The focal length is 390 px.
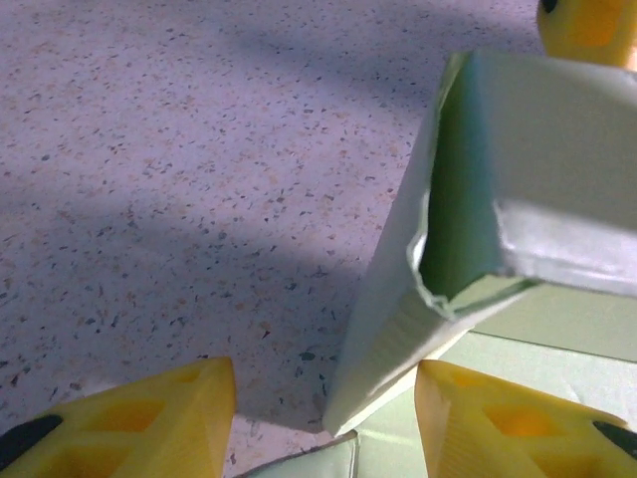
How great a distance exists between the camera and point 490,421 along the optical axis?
6.3 centimetres

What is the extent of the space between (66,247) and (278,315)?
0.280 ft

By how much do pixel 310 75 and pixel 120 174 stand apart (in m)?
0.113

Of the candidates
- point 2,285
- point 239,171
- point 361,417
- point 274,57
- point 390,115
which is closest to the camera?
point 361,417

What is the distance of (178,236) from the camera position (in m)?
0.152

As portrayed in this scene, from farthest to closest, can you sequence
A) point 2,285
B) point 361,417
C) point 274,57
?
point 274,57
point 2,285
point 361,417

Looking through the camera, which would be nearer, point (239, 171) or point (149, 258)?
point (149, 258)

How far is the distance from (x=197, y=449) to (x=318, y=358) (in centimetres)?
6.4

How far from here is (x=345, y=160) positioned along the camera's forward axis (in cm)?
18.0

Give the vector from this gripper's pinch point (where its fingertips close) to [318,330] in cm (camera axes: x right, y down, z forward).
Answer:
(-0.1, -0.2, 4.2)

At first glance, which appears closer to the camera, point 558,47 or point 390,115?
point 558,47

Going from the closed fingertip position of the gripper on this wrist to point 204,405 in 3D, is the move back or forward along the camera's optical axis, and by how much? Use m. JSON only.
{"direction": "back", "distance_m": 0.019}

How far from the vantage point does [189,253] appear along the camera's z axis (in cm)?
14.8

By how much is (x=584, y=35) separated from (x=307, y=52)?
174 mm

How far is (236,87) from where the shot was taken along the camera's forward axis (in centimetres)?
20.4

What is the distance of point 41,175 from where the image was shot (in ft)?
0.535

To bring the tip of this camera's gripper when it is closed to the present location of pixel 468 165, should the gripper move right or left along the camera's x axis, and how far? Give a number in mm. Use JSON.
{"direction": "right", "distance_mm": 17}

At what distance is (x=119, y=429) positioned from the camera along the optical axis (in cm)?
7.1

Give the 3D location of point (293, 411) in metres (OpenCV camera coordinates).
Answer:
(-0.008, 0.054, 0.120)

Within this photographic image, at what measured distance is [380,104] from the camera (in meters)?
0.204

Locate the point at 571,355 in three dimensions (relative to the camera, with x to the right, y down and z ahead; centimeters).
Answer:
(9.0, 4.1, 13.6)

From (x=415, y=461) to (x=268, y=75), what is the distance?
19.1 cm

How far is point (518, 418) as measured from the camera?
0.227 ft

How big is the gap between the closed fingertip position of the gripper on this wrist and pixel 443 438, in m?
0.030

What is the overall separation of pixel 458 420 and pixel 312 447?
0.064m

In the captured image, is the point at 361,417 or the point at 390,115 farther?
the point at 390,115

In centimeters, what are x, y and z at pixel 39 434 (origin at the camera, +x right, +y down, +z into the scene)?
(-4.3, 3.0, 5.9)
